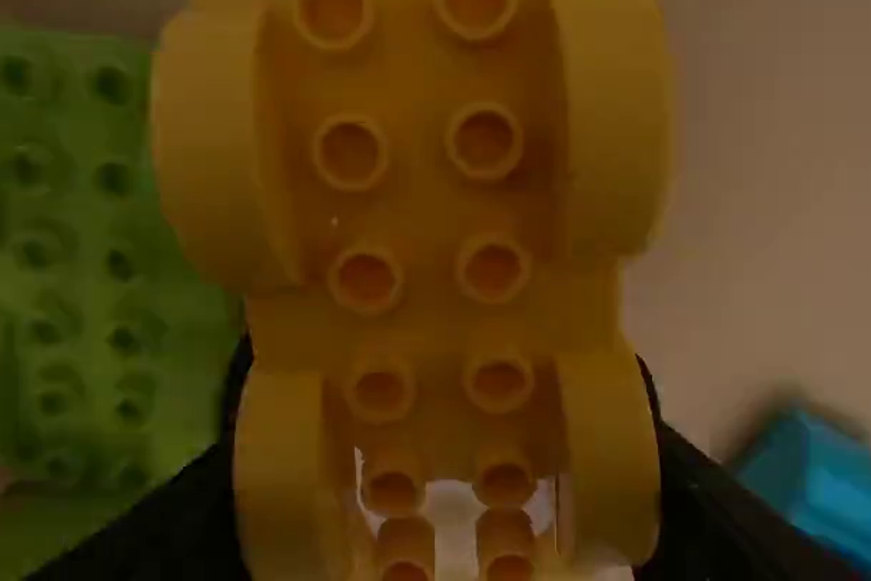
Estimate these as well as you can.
In the gripper's frame, what is the left/right and up/down move toward the green block near (70, 252)? Left: 0.067 meters, then up: 0.028 meters
How far must the end effector move forward until its tips are level with the green block near (70, 252)? Roughly 0.017 meters
